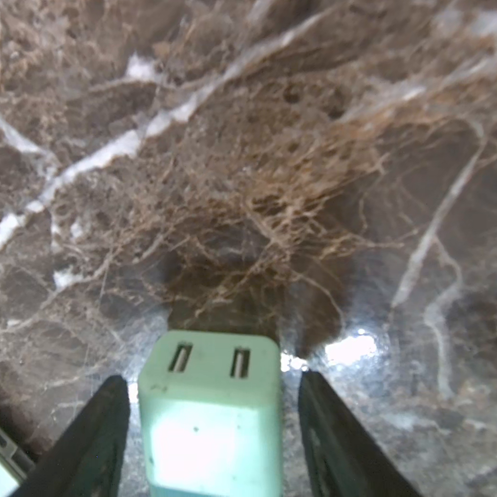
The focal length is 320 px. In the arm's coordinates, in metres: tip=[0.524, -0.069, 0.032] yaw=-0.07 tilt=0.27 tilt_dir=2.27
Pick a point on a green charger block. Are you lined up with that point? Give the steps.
Green charger block: pixel (210, 420)
Going straight down, the gripper lands at: (215, 391)
Gap right in the picture ~ 0.002 m
Gap up in the picture ~ 0.003 m
Picture right, in the arm's axes = (cos(yaw), sin(yaw)) = (cos(-0.07), sin(-0.07)) = (0.998, -0.070)
Picture up, in the arm's axes = (-sin(yaw), cos(yaw)) = (0.070, 0.998)
Move = gap right * picture right + gap up * picture up = 0.002 * (0.998, -0.070) + 0.003 * (0.070, 0.998) = (0.002, 0.003) m
New position = tip + move = (0.524, -0.069) + (0.002, 0.003) = (0.526, -0.066) m
Distance to move = sqrt(0.002**2 + 0.003**2) = 0.004 m
Lined up (within 0.02 m)? 0.004 < 0.02, so yes
